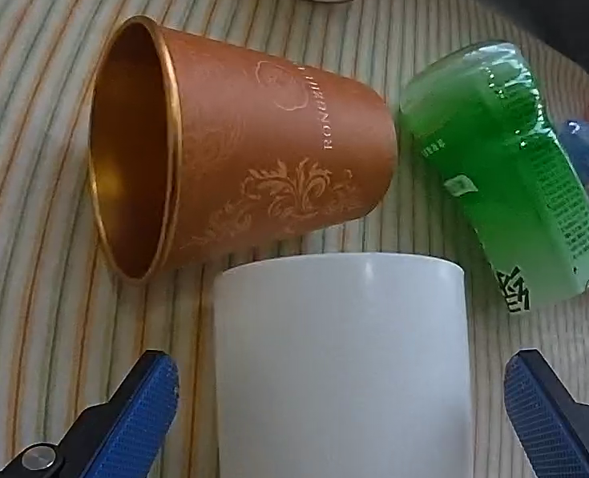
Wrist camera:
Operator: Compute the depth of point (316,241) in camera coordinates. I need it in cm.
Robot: 19.6 centimetres
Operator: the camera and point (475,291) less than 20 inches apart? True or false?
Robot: true
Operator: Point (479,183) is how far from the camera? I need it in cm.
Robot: 20.2 centimetres
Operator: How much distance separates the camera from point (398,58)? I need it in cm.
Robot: 25.4 centimetres
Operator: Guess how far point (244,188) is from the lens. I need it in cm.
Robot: 12.0 centimetres
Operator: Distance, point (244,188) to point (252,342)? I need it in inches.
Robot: 1.5 inches
